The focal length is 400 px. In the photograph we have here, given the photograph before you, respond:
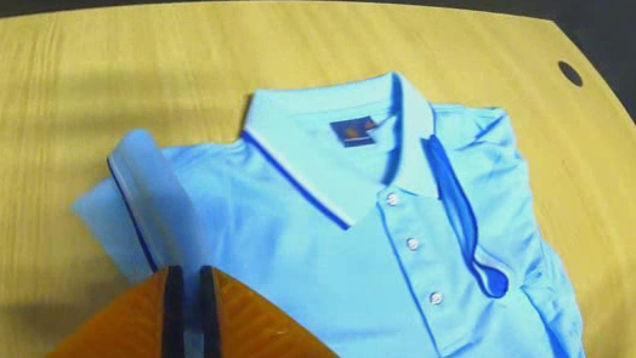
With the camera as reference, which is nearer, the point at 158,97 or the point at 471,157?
the point at 158,97

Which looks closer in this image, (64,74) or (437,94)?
(64,74)

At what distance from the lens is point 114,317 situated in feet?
0.325

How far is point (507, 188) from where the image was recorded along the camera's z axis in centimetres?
31.3

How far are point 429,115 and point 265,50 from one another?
0.158m

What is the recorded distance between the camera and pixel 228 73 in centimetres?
29.7

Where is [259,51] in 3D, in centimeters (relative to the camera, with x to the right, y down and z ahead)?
(-4.8, -12.6, 32.0)

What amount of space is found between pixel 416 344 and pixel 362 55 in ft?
0.936

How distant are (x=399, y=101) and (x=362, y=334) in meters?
0.211

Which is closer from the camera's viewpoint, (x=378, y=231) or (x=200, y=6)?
(x=378, y=231)

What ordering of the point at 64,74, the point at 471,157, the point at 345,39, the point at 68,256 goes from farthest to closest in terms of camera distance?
the point at 345,39 → the point at 471,157 → the point at 64,74 → the point at 68,256

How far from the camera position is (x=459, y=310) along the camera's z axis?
9.82 inches

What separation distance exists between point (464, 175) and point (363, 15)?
22.6cm

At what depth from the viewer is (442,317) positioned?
243 millimetres

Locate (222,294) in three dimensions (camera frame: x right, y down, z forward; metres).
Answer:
(-0.030, 0.046, 0.127)

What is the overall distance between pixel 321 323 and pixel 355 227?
75 millimetres

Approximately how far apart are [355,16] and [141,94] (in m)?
0.251

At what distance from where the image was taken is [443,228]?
280 mm

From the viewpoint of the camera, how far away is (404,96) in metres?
0.322

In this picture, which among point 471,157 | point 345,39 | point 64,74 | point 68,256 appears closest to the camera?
point 68,256

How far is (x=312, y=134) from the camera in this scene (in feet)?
0.946

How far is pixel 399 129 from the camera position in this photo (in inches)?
12.19

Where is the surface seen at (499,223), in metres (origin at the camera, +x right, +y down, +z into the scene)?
(0.152, 0.046, 0.294)
